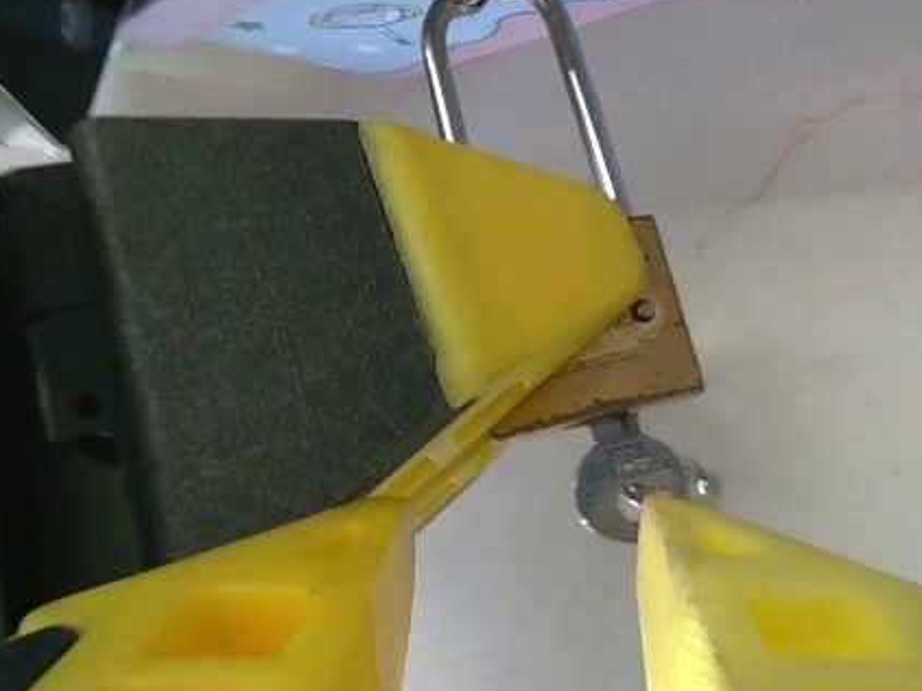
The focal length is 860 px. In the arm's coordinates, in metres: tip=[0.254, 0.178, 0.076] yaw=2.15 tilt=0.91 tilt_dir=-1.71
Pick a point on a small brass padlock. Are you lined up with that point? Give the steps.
Small brass padlock: at (660, 342)
Spot straight below the gripper: (804, 458)
Gap right in the image ~ 0.001 m
Gap up in the image ~ 0.021 m
Image right, in the arm's axes = (cos(yaw), sin(yaw)) = (cos(2.15), sin(2.15)) = (-0.547, 0.837)
Image up, in the arm's axes = (-sin(yaw), cos(yaw)) = (-0.837, -0.547)
Move = gap right * image right + gap up * image up = 0.001 * (-0.547, 0.837) + 0.021 * (-0.837, -0.547) = (-0.018, -0.011) m
New position = tip + move = (0.254, 0.178) + (-0.018, -0.011) = (0.236, 0.167) m
Length of the move = sqrt((-0.018)**2 + (-0.011)**2) = 0.021 m
Lined up (within 0.02 m)? 0.021 >= 0.02, so no
